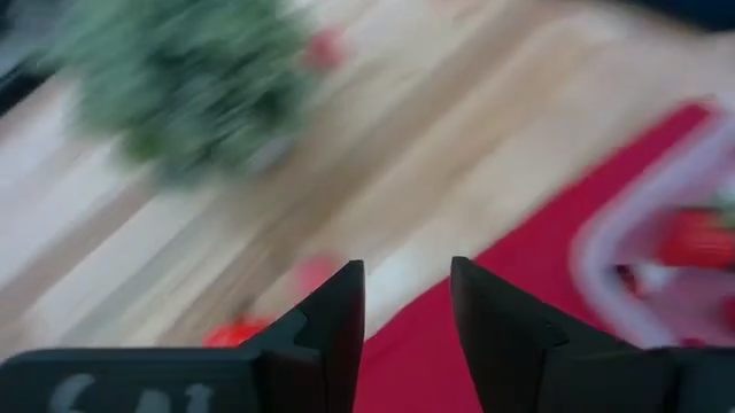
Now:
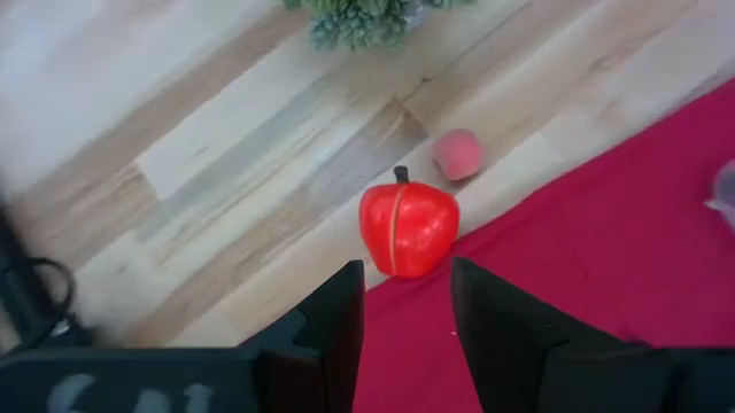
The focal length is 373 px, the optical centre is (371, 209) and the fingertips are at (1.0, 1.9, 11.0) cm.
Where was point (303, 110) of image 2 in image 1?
[177, 251]
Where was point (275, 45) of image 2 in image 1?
[151, 196]
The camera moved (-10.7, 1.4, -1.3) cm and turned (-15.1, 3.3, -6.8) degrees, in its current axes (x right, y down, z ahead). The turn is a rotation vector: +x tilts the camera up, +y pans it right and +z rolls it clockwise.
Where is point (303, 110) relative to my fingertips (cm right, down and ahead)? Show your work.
Match in image 1: (177, 251)
Lens distortion: small
With the camera's turn undone = (177, 251) rotated by (15.1, -3.3, 6.8) degrees = (148, 126)
Shift in x = 148 - 303 = -155 px
Pixels from centre = 148 - 371 = -223 px
Depth = (focal length * move right - pixels from centre * move ahead) / shift = (373 * (-10.7) - (-223) * (-1.3)) / (-155) = (-3991.1 - 289.9) / (-155) = -4281 / (-155) = 27.6 cm
Right of the camera = (x - centre x) * depth / focal length = (303 - 371) * 27.6 / 373 = -5.0 cm
Down from the camera = (y - centre y) * depth / focal length = (110 - 209) * 27.6 / 373 = -7.3 cm
Offset = (right, down, depth) - fingertips = (-5.0, -7.3, 27.6) - (1.0, 1.9, 11.0) = (-6.0, -9.2, 16.6) cm
Is that point where the fingertips would close? no
